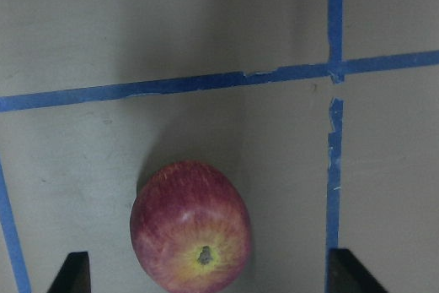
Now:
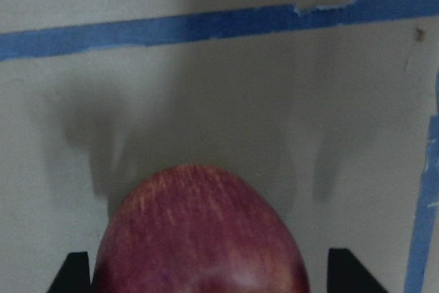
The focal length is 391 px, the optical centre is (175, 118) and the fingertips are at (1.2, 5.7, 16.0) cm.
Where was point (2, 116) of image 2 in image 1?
[79, 133]
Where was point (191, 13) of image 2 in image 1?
[186, 76]
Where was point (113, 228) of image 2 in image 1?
[147, 188]
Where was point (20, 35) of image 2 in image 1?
[93, 89]
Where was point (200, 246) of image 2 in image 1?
[196, 195]
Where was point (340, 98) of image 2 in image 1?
[273, 123]
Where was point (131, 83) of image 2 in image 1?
[154, 114]
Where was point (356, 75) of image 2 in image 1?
[281, 110]
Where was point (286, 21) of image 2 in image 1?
[239, 80]
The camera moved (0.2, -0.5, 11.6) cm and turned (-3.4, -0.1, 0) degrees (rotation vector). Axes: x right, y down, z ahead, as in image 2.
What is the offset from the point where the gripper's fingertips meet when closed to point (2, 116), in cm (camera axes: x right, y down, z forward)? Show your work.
Match in image 1: (79, 133)
Lens distortion: small
Corrected for the turn = (79, 133) rotated by (3.4, 0.1, 0) degrees = (80, 110)
Disparity in x = 80 − 2 = 78 px
Pixels from centre = 80 − 175 = -95 px
Depth = (focal length × move right − pixels from centre × move ahead) ÷ disparity = (391 × 0.2 − (-95) × 11.6) ÷ 78 = (78.2 − (-1102)) ÷ 78 = 1180.2 ÷ 78 = 15.1 cm
Right of the camera = (x − centre x) × depth ÷ focal length = (2 − 175) × 15.1 ÷ 391 = -6.7 cm
Down from the camera = (y − centre y) × depth ÷ focal length = (116 − 118) × 15.1 ÷ 391 = -0.1 cm
From the fingertips = (right, down, depth) − fingertips = (-6.7, -0.1, 15.1) − (1.2, 5.7, 16.0) = (-7.9, -5.8, -0.9) cm
Would the fingertips close on that exact spot? no
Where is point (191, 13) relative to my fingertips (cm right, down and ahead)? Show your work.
Match in image 1: (186, 76)
Lens distortion: small
Corrected for the turn = (186, 76) rotated by (3.4, 0.1, 0) degrees = (187, 52)
Disparity in y = 52 − 13 = 39 px
Pixels from centre = 52 − 118 = -66 px
Depth = (focal length × move down − pixels from centre × move ahead) ÷ disparity = (391 × (-0.5) − (-66) × 11.6) ÷ 39 = (-195.5 − (-765.6)) ÷ 39 = 570.1 ÷ 39 = 14.6 cm
Right of the camera = (x − centre x) × depth ÷ focal length = (191 − 175) × 14.6 ÷ 391 = 0.6 cm
Down from the camera = (y − centre y) × depth ÷ focal length = (13 − 118) × 14.6 ÷ 391 = -3.9 cm
From the fingertips = (right, down, depth) − fingertips = (0.6, -3.9, 14.6) − (1.2, 5.7, 16.0) = (-0.6, -9.6, -1.4) cm
Would the fingertips close on that exact spot? no
